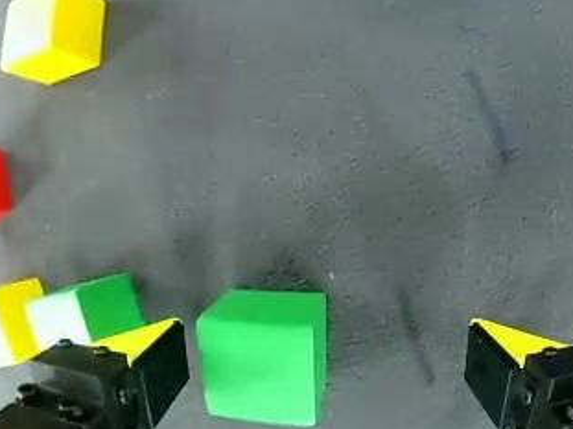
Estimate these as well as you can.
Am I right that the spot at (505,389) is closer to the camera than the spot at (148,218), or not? yep
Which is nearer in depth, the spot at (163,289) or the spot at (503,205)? spot at (503,205)
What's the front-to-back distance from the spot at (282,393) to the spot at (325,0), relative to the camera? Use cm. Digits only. 2.2
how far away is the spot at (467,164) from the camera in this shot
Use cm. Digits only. 10.6
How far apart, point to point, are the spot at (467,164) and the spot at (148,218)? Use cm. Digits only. 10.5
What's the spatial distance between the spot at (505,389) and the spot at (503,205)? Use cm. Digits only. 5.7
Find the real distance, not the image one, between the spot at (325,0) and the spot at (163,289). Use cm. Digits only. 11.1
